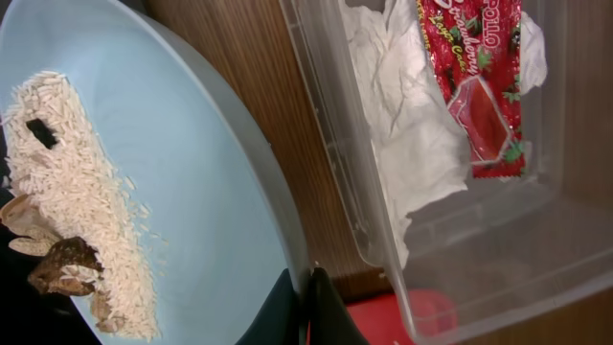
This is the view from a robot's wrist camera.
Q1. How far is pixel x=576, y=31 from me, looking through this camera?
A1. around 21.9 cm

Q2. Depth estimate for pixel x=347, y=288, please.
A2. around 28.0 cm

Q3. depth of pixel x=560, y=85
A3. around 23.3 cm

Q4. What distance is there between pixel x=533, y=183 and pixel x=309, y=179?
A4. around 19.6 cm

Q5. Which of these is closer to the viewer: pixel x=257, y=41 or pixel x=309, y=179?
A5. pixel x=257, y=41

